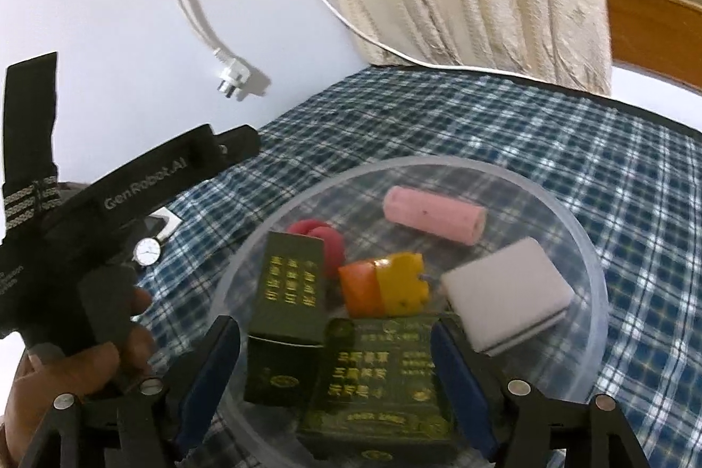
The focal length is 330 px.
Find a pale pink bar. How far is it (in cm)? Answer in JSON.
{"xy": [448, 217], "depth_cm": 19.9}
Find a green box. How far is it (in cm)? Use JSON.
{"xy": [377, 402], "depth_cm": 11.7}
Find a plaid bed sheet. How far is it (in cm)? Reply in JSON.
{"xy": [599, 148], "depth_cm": 23.1}
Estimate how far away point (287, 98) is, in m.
0.513
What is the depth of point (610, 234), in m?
0.168
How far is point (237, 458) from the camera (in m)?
0.145
